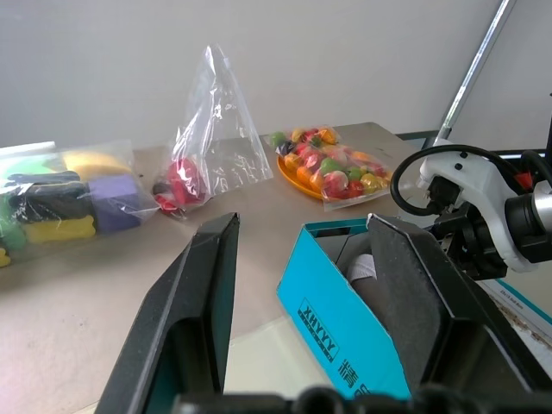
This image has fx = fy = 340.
**For the spot at (508, 29) and the spot at (417, 373), which is farther from the camera? Reply in plain English.**
For the spot at (508, 29) versus the spot at (417, 373), the deeper object is the spot at (508, 29).

**Which one is farther, camera-wise: the spot at (467, 249) or the spot at (298, 203)? Reply in plain English.**
Ranking the spot at (467, 249) and the spot at (298, 203) by depth, the farther comes out as the spot at (298, 203).

**What's the z-distance of the spot at (222, 239) from the camera? Reply in plain English.**
The estimated depth of the spot at (222, 239) from the camera is 77 mm.

**Calculate the distance from the spot at (222, 239) to the spot at (44, 172). Reply in plain English.**
Measured in 3D, the distance from the spot at (222, 239) to the spot at (44, 172) is 388 mm.

**Quick one: depth of the spot at (44, 172)? Reply in plain English.**
The camera sees the spot at (44, 172) at a depth of 374 mm.

**Please report the distance between the lens and the spot at (354, 197). Reply in plain English.**
The spot at (354, 197) lies at roughly 531 mm from the camera.

